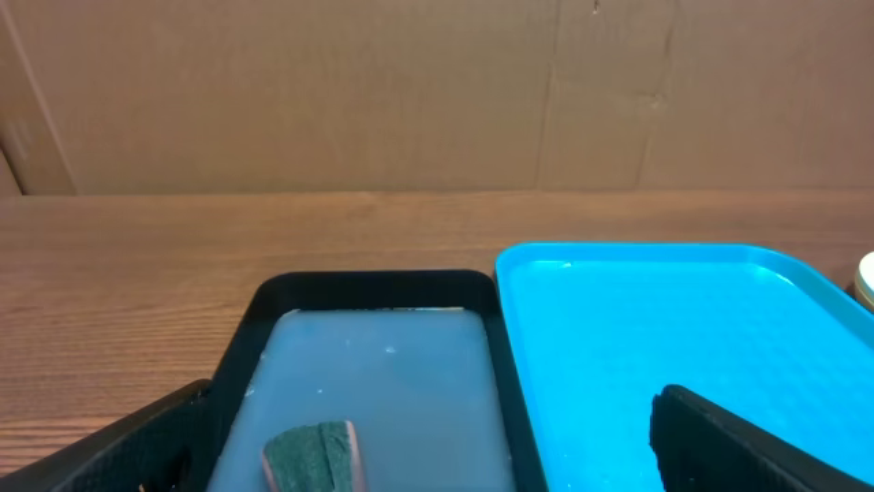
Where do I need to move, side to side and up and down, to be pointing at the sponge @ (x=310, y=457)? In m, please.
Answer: Shift it 0.067 m to the left and 0.129 m down.
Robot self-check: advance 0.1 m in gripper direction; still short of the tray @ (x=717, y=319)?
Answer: yep
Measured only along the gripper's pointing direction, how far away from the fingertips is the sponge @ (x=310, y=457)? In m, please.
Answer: About 0.089 m.
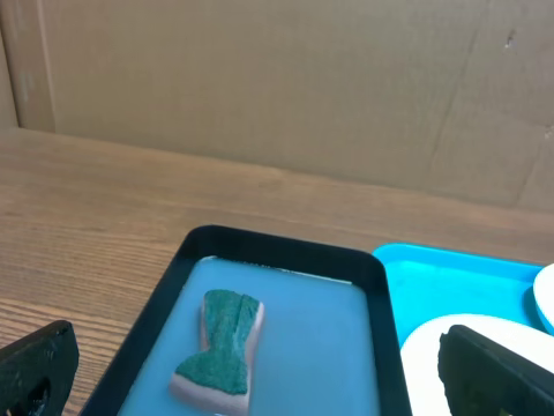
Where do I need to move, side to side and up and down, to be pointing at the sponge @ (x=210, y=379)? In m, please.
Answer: Shift it 0.031 m to the left and 0.132 m down.
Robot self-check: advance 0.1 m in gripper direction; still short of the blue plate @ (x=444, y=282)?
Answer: yep
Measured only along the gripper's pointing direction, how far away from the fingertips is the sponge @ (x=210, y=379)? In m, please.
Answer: About 0.097 m.
